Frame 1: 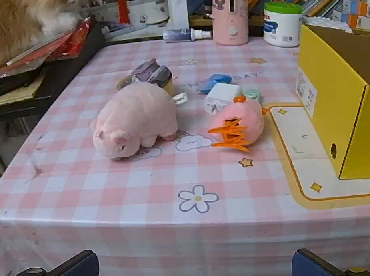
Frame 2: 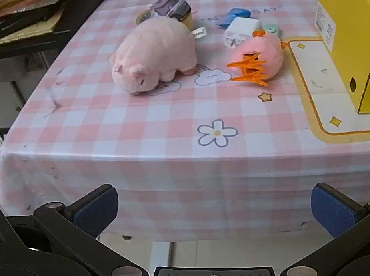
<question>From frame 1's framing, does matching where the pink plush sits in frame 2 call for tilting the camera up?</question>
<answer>No</answer>
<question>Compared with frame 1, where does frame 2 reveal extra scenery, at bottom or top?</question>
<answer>Bottom</answer>
